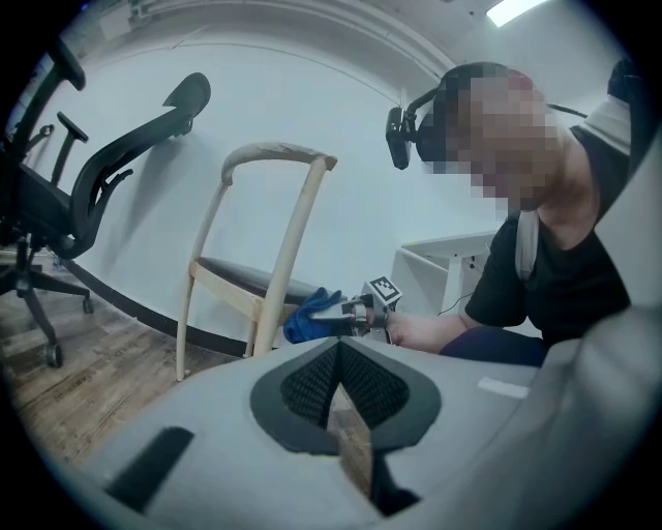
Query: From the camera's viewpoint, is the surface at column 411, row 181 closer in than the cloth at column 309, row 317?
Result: No.
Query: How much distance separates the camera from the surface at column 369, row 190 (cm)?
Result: About 86.7 centimetres.
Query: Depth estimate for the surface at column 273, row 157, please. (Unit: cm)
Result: About 24.7 centimetres.
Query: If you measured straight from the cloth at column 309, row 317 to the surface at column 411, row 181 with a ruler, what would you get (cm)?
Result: About 118.0 centimetres.
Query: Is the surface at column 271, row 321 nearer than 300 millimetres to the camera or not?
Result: Yes.
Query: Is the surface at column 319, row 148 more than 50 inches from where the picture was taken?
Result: No.
